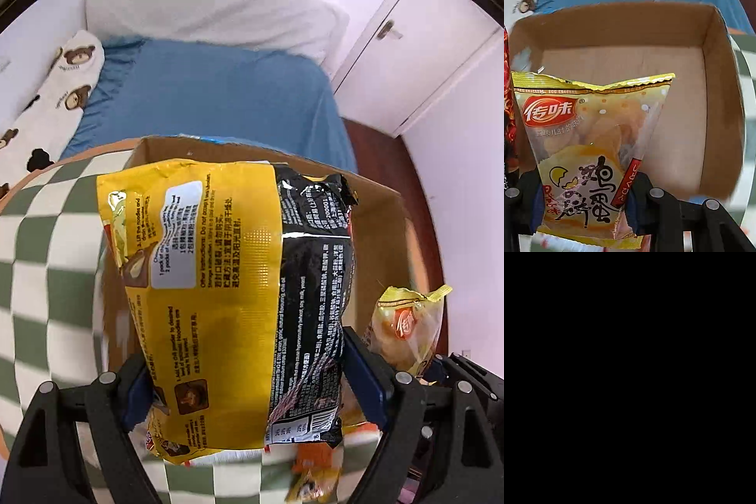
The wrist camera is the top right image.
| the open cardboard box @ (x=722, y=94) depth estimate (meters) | 0.244 |
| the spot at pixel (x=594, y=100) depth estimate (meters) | 0.088 |
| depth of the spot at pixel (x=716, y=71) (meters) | 0.262 |
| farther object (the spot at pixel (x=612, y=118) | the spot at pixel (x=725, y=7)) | spot at pixel (x=725, y=7) |
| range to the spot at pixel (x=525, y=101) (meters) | 0.081 |
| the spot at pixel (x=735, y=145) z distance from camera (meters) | 0.202 |
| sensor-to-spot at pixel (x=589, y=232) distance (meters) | 0.103 |
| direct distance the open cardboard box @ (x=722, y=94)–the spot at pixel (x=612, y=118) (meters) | 0.211 |
